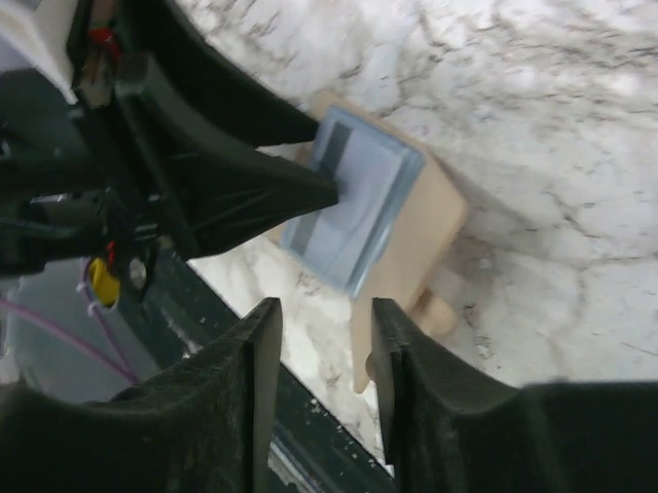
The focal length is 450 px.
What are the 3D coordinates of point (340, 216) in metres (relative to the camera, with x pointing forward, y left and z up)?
(0.258, -0.007, 0.017)

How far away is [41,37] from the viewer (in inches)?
5.67

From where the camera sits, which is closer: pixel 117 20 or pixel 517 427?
pixel 517 427

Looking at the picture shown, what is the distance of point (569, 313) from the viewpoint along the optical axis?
196 mm

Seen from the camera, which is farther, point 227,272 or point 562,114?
point 227,272

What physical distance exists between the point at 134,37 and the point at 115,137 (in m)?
0.050

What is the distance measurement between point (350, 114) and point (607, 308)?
162mm

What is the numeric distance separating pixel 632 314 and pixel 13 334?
3.037 feet

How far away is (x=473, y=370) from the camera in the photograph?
0.275 feet

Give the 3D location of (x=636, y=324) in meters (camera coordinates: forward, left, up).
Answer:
(0.179, -0.129, -0.032)

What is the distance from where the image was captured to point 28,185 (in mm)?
194

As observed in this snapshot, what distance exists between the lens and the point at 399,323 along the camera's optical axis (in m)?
0.113

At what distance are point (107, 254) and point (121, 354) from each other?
0.115m

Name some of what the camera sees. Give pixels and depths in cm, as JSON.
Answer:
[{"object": "holder", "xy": [424, 226], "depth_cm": 21.8}]

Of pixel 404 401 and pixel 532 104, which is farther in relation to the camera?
pixel 532 104

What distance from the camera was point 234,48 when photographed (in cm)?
32.2

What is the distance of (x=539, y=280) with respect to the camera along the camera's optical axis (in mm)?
203

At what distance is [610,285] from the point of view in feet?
0.602
